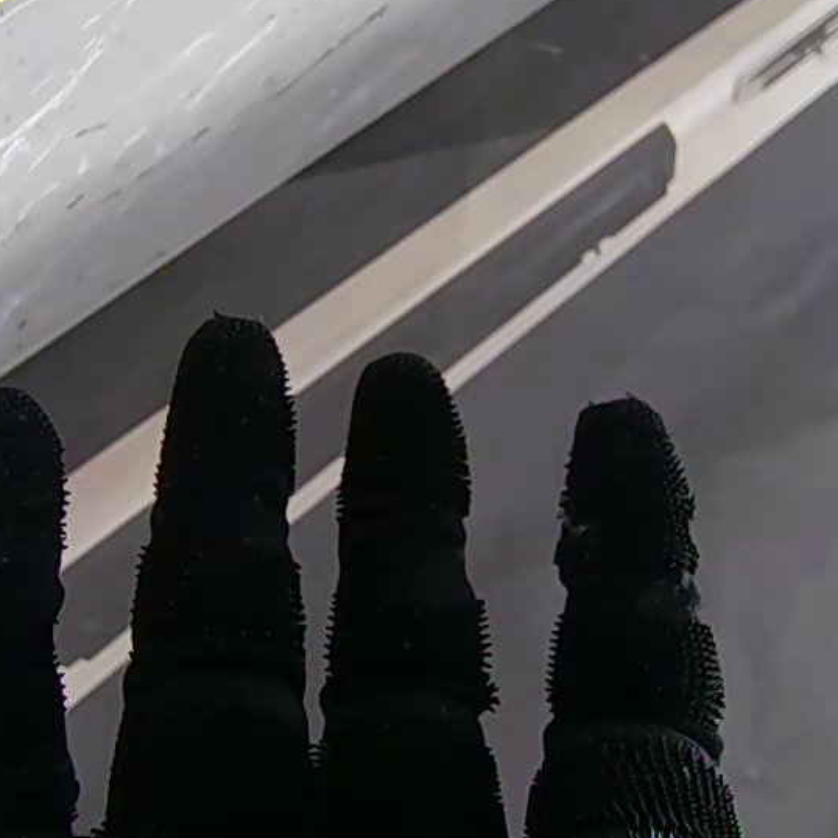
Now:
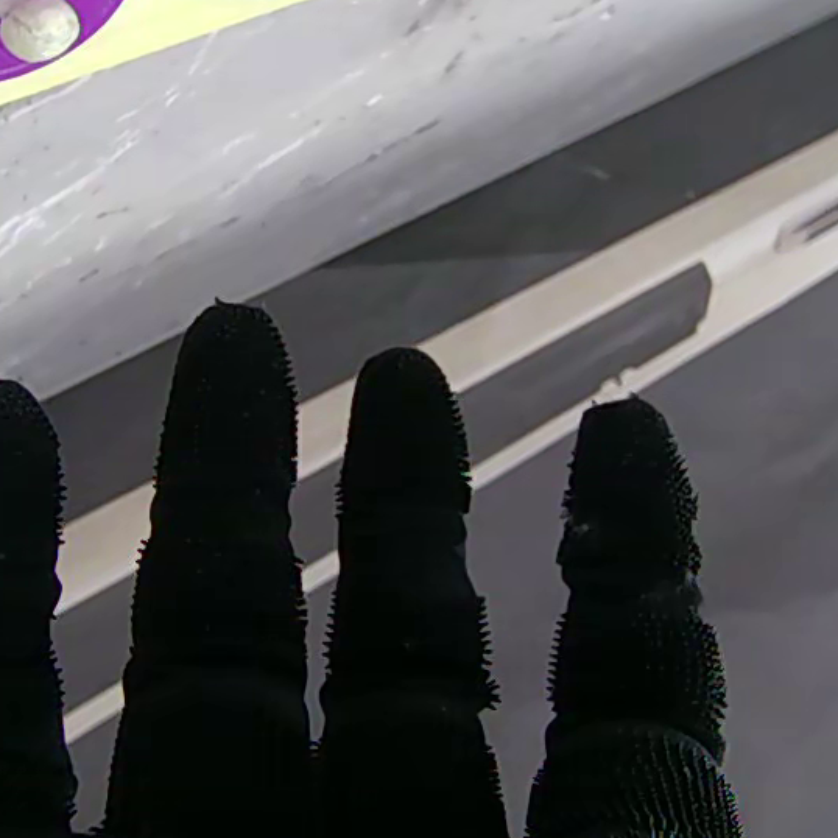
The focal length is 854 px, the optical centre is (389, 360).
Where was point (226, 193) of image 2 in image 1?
[194, 102]
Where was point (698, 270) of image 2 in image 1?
[661, 131]
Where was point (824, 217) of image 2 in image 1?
[778, 62]
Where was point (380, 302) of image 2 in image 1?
[357, 207]
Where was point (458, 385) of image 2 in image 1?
[444, 275]
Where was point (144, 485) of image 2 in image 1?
[159, 411]
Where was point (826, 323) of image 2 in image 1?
[792, 166]
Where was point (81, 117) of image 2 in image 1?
[51, 26]
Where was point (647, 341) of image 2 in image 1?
[620, 208]
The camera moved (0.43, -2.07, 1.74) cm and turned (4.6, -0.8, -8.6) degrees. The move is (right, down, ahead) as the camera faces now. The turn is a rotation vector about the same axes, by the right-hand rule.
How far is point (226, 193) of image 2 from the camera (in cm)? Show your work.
Same point in image 1: (194, 102)
Lens distortion: small
Corrected for the turn = (194, 102) rotated by (-4.6, 0.8, 8.6) degrees = (245, 151)
Shift in y = 151 - 193 = -42 px
Pixels from centre = 151 - 360 = -209 px
Depth = (focal length * move down - pixels from centre * move ahead) / shift = (854 * (-2.07) - (-209) * 1.74) / (-42) = (-1767.78 - (-363.66)) / (-42) = -1404.12 / (-42) = 33.4 cm
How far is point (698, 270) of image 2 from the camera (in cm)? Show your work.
Same point in image 1: (661, 131)
Lens distortion: small
Corrected for the turn = (661, 131) rotated by (-4.6, 0.8, 8.6) degrees = (695, 245)
Shift in y = 245 - 270 = -25 px
Pixels from centre = 245 - 360 = -115 px
Depth = (focal length * move down - pixels from centre * move ahead) / shift = (854 * (-2.07) - (-115) * 1.74) / (-25) = (-1767.78 - (-200.1)) / (-25) = -1567.68 / (-25) = 62.7 cm
